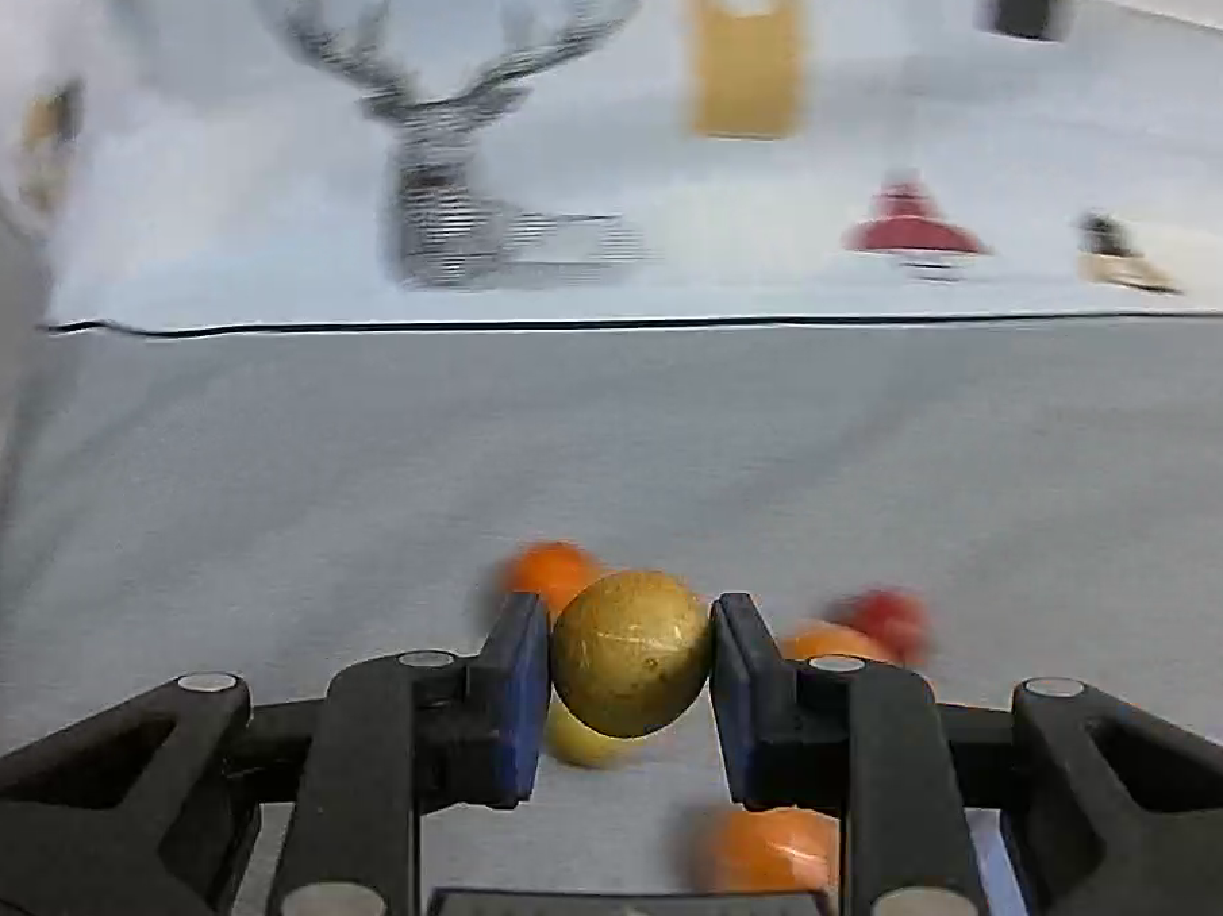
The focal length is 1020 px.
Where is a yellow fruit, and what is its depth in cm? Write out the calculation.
Position in the image: (631, 643)
Edge pixels: (630, 570), (630, 738)
Size in the image = 738 - 570 = 168 px
Physical size: about 2.4 cm
Distance = focal length * physical size / size in the image = 1020 * 2.4 / 168 = 14.6 cm
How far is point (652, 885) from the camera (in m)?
0.273
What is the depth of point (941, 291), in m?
0.515
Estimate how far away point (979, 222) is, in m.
0.558
